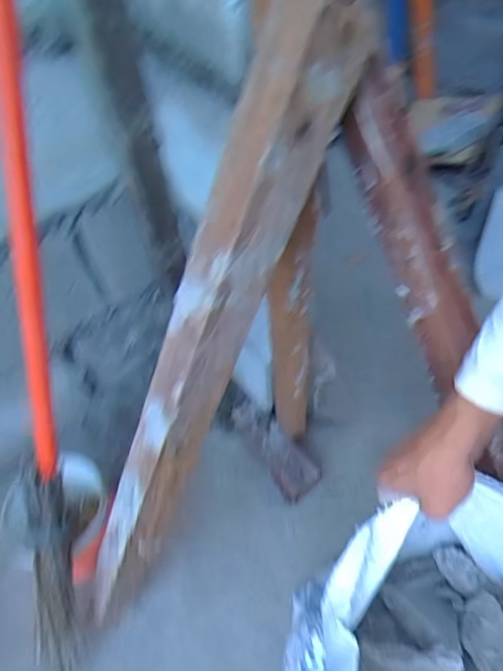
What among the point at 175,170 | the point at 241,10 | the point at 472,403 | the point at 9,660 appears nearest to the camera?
the point at 472,403

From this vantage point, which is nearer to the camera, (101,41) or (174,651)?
(101,41)

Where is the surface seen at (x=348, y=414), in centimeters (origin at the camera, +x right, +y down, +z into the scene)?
(19.5, 15.8, 93.8)

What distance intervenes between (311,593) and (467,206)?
106.8 centimetres

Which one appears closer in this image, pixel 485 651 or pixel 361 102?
pixel 361 102

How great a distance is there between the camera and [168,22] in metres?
0.470

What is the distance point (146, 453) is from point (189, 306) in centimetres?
19.6

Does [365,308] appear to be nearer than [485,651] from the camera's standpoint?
No

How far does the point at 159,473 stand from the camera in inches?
20.98

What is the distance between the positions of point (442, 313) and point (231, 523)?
62.7cm

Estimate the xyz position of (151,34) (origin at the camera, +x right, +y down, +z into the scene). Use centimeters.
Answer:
(-10.9, -32.8, 50.8)

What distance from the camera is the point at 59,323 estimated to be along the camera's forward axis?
83.6 centimetres

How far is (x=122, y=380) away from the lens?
3.336 feet

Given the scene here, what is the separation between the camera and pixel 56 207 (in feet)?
2.271

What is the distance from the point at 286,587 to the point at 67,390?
1.804 ft

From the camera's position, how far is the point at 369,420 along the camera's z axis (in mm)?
947

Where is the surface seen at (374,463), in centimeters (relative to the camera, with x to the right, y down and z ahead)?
(24.0, 25.0, 90.9)

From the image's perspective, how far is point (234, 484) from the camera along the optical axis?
0.908 meters

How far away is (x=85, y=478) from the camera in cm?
76.6

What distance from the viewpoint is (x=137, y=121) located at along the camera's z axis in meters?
0.601

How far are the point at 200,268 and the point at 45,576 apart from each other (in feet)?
1.522

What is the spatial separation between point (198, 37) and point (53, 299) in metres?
0.520

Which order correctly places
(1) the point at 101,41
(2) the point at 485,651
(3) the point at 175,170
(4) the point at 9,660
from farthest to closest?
(4) the point at 9,660 → (3) the point at 175,170 → (1) the point at 101,41 → (2) the point at 485,651
